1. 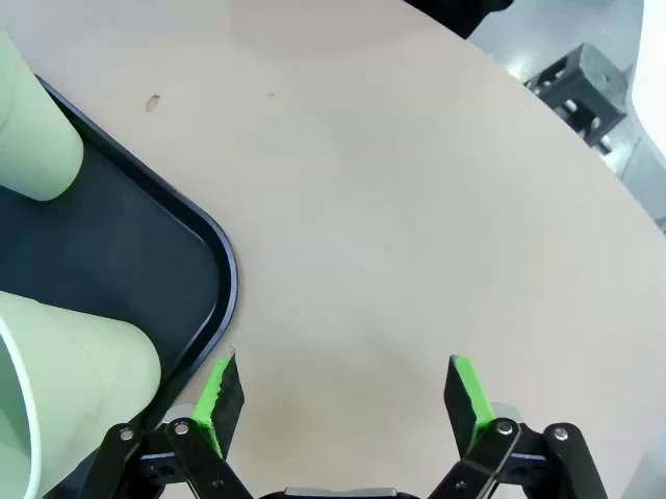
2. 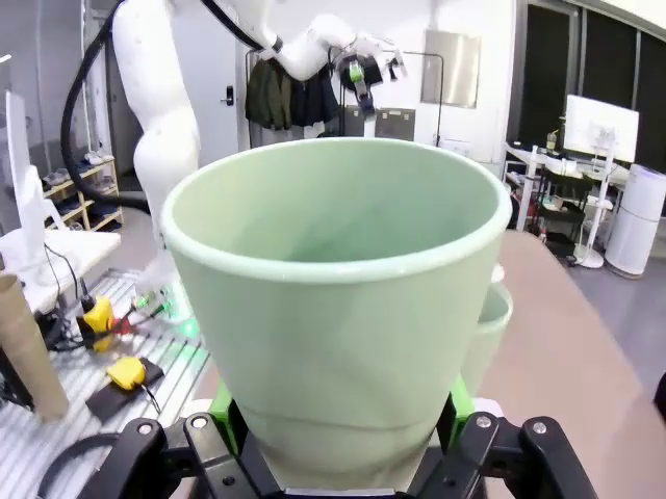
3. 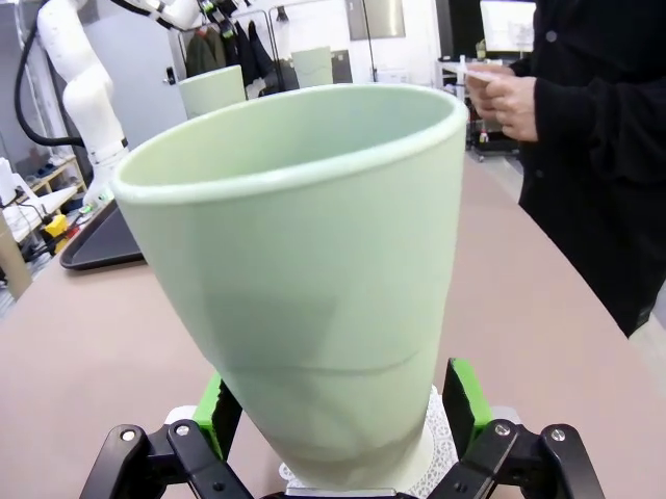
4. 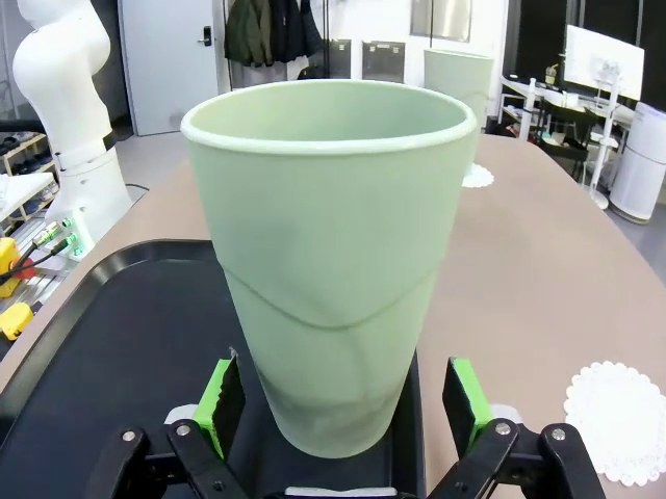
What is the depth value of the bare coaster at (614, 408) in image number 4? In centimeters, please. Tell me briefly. Roughly 18.1 centimeters from the viewpoint.
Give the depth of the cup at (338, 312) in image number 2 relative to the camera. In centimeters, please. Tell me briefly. That's 6.0 centimeters.
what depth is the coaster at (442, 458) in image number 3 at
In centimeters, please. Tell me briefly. Somewhere near 16.1 centimeters.
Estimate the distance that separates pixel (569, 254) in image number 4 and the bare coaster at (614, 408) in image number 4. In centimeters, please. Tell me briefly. Around 17.9 centimeters.
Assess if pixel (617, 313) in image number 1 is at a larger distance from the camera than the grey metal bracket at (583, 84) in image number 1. No.
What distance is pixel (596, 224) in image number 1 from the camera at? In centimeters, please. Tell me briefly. 29.4 centimeters or so.
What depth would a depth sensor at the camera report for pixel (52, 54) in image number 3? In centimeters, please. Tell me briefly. The camera is 63.1 centimeters from pixel (52, 54) in image number 3.
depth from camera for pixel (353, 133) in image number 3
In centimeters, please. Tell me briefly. About 11.3 centimeters.
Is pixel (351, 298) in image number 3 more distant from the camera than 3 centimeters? Yes.
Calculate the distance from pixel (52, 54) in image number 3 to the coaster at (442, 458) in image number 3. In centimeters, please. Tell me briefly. It comes to 106.3 centimeters.
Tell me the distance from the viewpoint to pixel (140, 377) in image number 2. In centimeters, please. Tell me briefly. Close to 56.2 centimeters.
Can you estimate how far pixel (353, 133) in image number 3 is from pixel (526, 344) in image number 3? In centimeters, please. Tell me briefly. Straight line: 17.6 centimeters.
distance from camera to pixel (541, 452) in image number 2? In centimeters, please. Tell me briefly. Estimated at 7.8 centimeters.
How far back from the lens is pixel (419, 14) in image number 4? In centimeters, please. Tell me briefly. It's roughly 311.9 centimeters from the lens.
